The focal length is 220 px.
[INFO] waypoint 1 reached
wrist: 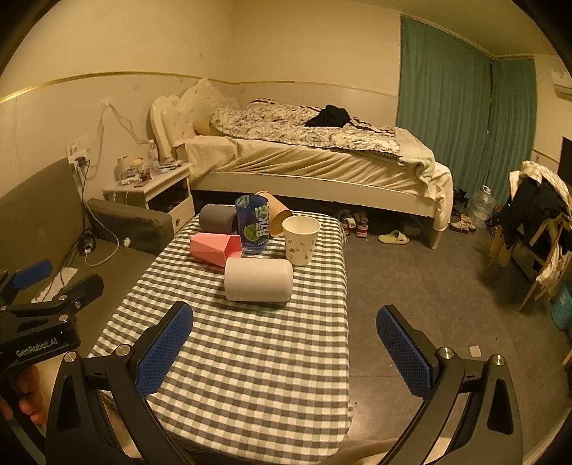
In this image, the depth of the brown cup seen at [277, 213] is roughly 18.7 inches.
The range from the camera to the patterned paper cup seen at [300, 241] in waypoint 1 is 15.6 inches.
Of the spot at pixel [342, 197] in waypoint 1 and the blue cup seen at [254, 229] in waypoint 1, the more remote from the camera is the spot at pixel [342, 197] in waypoint 1.
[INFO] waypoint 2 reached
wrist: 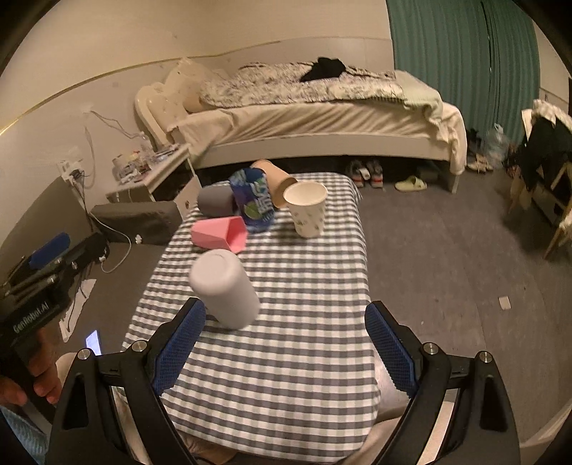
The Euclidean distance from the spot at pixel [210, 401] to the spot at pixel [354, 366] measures 7.4 inches.
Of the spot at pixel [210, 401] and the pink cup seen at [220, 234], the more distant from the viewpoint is the pink cup seen at [220, 234].
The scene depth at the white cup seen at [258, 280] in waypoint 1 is 12.7 inches.
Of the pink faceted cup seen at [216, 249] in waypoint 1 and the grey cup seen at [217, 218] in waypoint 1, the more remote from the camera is the grey cup.
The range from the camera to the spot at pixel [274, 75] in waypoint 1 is 85.0 inches.
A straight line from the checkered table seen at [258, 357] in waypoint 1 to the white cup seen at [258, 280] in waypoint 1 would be 4.5 inches long.
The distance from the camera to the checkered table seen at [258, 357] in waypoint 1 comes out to 10.6 inches.
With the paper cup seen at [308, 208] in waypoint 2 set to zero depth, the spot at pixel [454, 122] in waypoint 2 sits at 21.4 inches.
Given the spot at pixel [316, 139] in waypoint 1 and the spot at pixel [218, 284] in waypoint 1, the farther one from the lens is the spot at pixel [316, 139] in waypoint 1.
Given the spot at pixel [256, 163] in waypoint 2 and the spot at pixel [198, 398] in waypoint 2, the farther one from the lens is the spot at pixel [256, 163] in waypoint 2.
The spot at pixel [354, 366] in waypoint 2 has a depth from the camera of 9.0 inches.
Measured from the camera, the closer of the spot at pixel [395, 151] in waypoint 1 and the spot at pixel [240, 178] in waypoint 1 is the spot at pixel [395, 151] in waypoint 1.
